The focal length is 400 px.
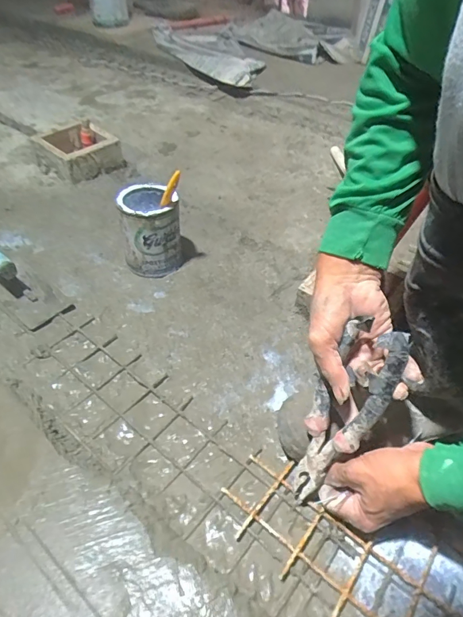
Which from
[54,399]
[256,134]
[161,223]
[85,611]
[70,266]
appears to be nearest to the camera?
[85,611]

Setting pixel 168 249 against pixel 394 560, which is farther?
pixel 168 249

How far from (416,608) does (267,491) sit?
17.4 cm

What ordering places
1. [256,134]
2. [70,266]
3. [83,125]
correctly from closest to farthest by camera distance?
[70,266] < [83,125] < [256,134]

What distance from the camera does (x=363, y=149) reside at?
15.28 inches

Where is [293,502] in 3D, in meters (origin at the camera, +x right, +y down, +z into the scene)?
(0.070, 0.220, 0.452)

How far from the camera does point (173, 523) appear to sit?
1.406ft

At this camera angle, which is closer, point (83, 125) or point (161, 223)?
point (161, 223)

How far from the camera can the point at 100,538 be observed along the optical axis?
0.392m

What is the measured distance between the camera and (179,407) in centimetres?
53.2

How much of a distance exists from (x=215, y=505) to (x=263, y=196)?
70.6cm

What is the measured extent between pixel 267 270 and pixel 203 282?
12.9cm

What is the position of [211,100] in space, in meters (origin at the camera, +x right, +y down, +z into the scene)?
(-0.067, -0.707, 1.362)

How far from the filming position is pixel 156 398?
0.543 meters

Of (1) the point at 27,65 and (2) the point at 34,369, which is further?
(1) the point at 27,65

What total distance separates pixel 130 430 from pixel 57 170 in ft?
2.260

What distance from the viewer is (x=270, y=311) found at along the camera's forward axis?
68.2 cm

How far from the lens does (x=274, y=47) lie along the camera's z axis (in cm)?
176.1

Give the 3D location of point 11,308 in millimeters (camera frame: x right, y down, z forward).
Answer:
(-348, 0, 634)

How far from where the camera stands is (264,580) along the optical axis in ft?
1.307

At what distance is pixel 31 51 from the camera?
1.527 m

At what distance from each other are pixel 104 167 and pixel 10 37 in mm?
1150

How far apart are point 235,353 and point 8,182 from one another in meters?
0.680
